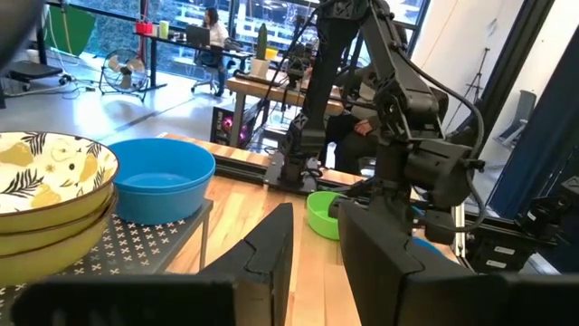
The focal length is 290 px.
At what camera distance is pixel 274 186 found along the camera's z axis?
684 millimetres

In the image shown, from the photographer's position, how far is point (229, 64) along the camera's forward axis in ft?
13.07

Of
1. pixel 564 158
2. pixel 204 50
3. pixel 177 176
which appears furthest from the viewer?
pixel 204 50

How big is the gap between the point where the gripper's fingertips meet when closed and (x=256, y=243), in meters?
0.04

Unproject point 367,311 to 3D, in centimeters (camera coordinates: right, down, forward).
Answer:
(2.1, 4.0, 7.9)

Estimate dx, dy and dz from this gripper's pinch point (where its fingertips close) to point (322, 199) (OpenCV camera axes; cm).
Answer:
(5.6, 5.3, 51.8)

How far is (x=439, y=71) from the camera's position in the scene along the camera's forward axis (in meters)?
3.35

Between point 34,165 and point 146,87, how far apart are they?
172.26 inches

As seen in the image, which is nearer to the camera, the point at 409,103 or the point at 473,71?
the point at 409,103

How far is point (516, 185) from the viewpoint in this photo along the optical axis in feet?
7.48

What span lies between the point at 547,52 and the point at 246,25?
11.192 feet

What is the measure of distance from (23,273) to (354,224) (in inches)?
8.52

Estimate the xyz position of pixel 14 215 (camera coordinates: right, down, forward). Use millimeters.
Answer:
(-153, 28, 161)

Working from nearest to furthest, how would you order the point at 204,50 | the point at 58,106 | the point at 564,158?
the point at 564,158
the point at 58,106
the point at 204,50

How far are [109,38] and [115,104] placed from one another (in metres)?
1.37

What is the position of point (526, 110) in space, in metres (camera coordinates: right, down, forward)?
(2.485, -0.579, 3.058)

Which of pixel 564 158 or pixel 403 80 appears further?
pixel 564 158

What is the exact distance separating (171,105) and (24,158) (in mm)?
3937

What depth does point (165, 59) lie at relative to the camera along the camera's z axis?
4.32 meters

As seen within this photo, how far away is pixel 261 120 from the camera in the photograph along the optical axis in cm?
287.3

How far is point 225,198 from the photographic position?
2.019ft

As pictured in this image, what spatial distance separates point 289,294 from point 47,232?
321mm

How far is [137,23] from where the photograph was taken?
395.3 centimetres

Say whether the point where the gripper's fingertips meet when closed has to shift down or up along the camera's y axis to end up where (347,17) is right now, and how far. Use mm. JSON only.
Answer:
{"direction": "up", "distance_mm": 268}

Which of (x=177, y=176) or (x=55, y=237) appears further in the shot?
(x=177, y=176)

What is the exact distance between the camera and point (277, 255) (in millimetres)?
66

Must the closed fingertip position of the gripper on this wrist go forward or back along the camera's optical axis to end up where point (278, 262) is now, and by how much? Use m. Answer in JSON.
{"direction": "back", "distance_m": 0.043}
